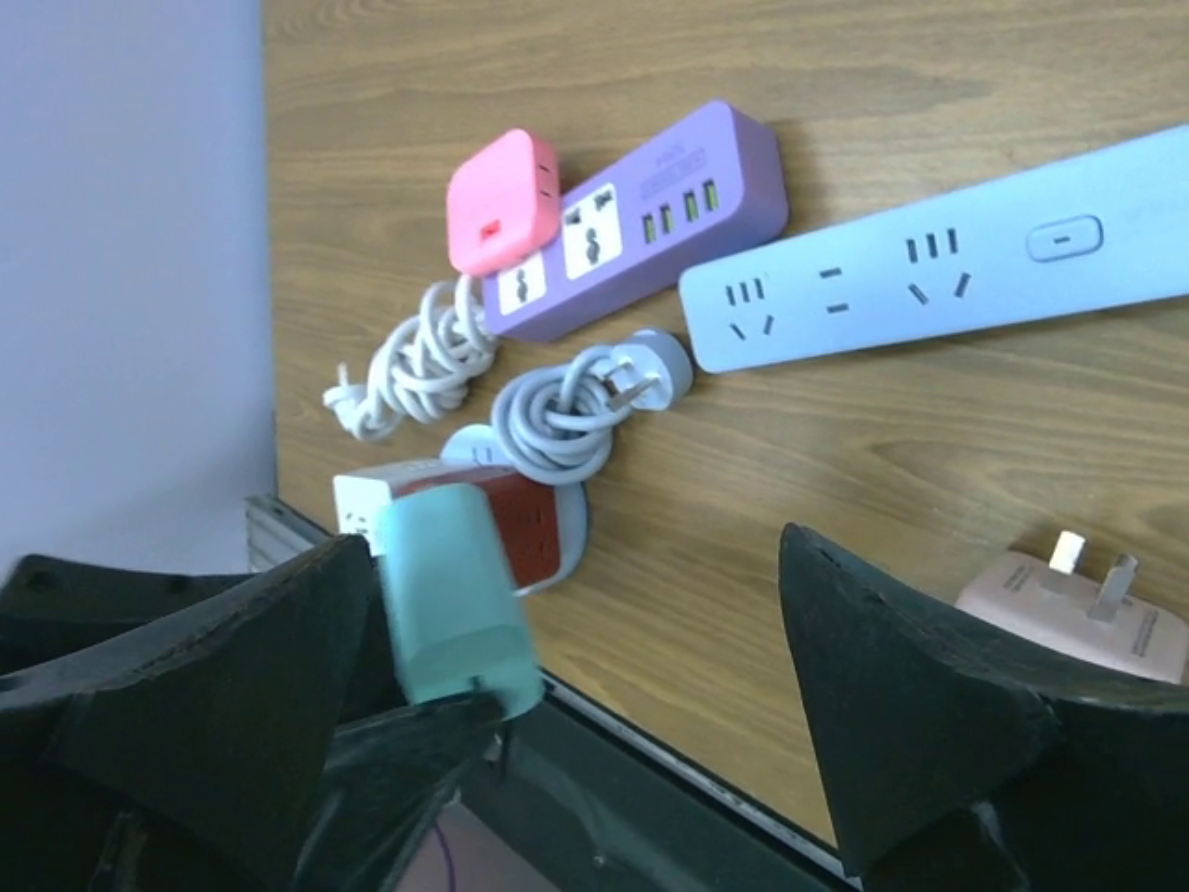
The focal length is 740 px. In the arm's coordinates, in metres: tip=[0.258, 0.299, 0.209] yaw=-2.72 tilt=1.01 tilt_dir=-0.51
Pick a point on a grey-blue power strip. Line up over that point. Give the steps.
Grey-blue power strip: at (1080, 233)
Where the gripper would land: (913, 455)
Gap right in the picture ≈ 0.058 m
Gap up in the picture ≈ 0.070 m
Picture right, in the arm's axes = (cos(yaw), sin(yaw)) = (cos(-2.72), sin(-2.72)) = (-0.912, -0.409)
Picture up, in the arm's axes = (-sin(yaw), cos(yaw)) = (0.409, -0.912)
Move = gap right × picture right + gap up × picture up = 0.058 × (-0.912, -0.409) + 0.070 × (0.409, -0.912) = (-0.024, -0.088) m
Target = tip + move = (0.258, 0.299) + (-0.024, -0.088) = (0.234, 0.211) m
Length of the move = √((-0.024)² + (-0.088)²) = 0.091 m
Lined up already (within 0.02 m)? 0.091 ≥ 0.02, so no
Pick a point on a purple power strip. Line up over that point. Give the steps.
Purple power strip: at (695, 196)
Where the gripper would land: (913, 455)
Gap right in the picture ≈ -0.069 m
Gap up in the picture ≈ 0.100 m
Picture right, in the arm's axes = (cos(yaw), sin(yaw)) = (cos(-2.72), sin(-2.72)) = (-0.912, -0.409)
Picture up, in the arm's axes = (-sin(yaw), cos(yaw)) = (0.409, -0.912)
Move = gap right × picture right + gap up × picture up = -0.069 × (-0.912, -0.409) + 0.100 × (0.409, -0.912) = (0.104, -0.063) m
Target = tip + move = (0.258, 0.299) + (0.104, -0.063) = (0.362, 0.236) m
Length of the move = √(0.104² + (-0.063)²) = 0.122 m
Lined up already (within 0.02 m)? 0.122 ≥ 0.02, so no
